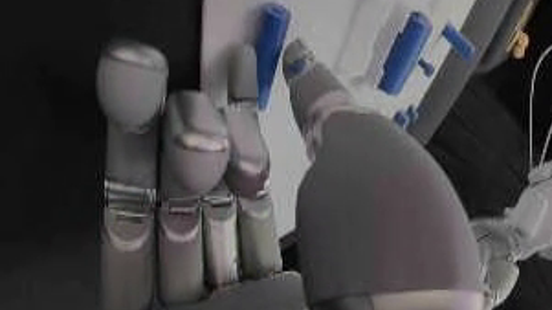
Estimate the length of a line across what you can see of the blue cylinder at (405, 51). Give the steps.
Physical size ~ 5.9 cm
Endpoints: (387, 93), (421, 16)
Size in the image = sqrt((421 - 387)**2 + (93 - 16)**2) = 84 px
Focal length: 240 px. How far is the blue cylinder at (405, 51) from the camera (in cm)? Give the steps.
Depth = focal length * physical size / size in the image = 240 * 5.9 / 84 = 16.9 cm
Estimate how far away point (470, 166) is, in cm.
137.8
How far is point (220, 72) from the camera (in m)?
0.126
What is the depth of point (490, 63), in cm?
112.4
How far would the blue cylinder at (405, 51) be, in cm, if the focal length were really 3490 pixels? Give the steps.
Depth = focal length * physical size / size in the image = 3490 * 5.9 / 84 = 245.1 cm
